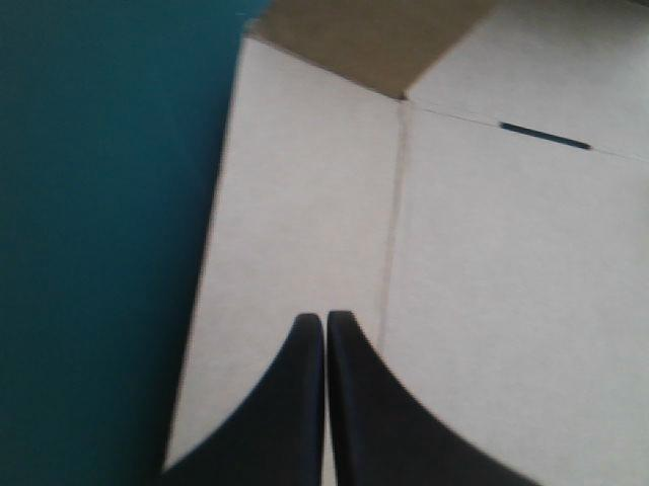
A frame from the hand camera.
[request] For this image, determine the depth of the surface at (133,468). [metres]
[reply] 0.238 m from the camera.
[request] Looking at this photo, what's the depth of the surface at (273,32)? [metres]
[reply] 0.275 m.
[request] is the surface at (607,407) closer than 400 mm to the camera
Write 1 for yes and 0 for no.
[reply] 1
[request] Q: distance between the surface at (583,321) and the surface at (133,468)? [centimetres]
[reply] My estimate is 24.8 cm.
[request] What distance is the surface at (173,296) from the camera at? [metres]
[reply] I'd say 0.252 m.
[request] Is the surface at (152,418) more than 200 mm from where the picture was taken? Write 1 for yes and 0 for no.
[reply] 1
